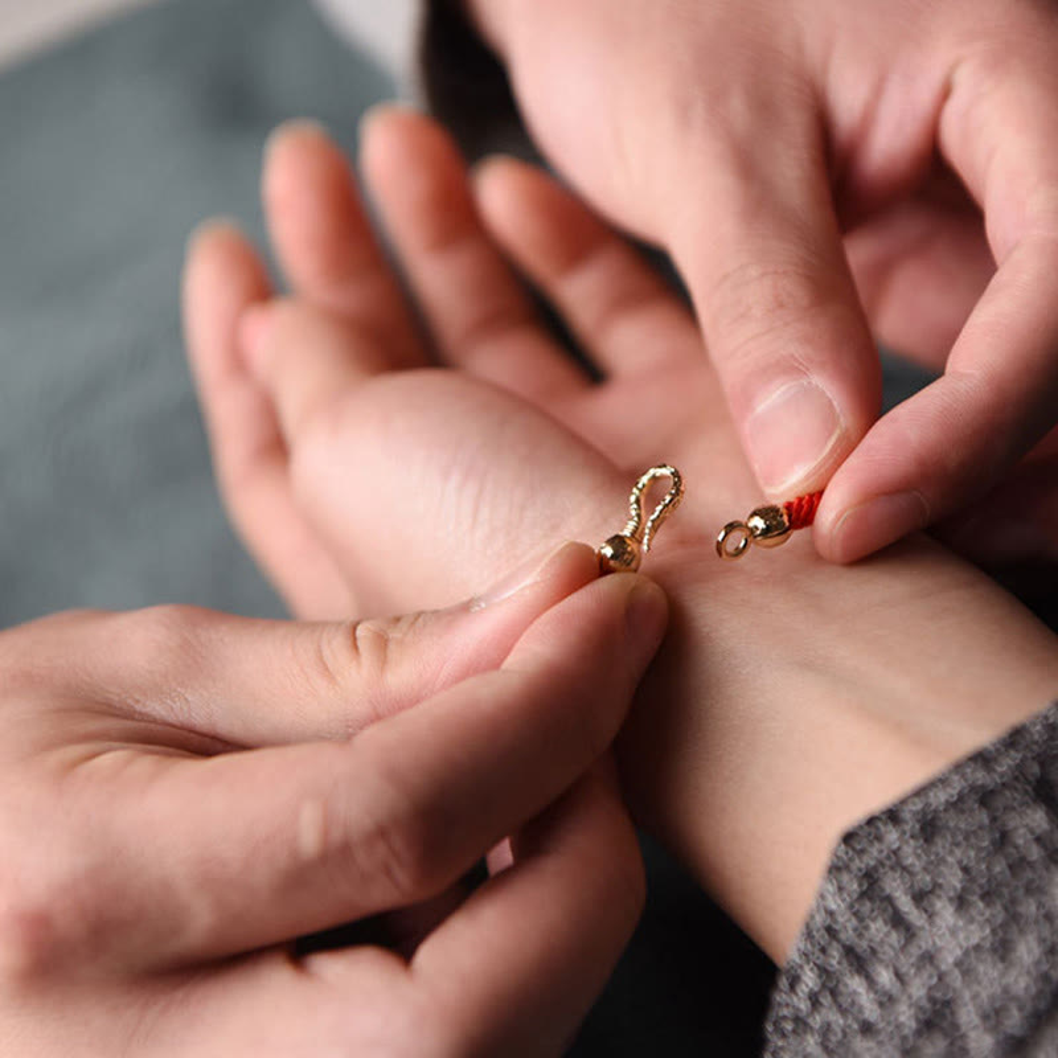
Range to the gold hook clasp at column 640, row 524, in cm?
approx. 22.2 cm
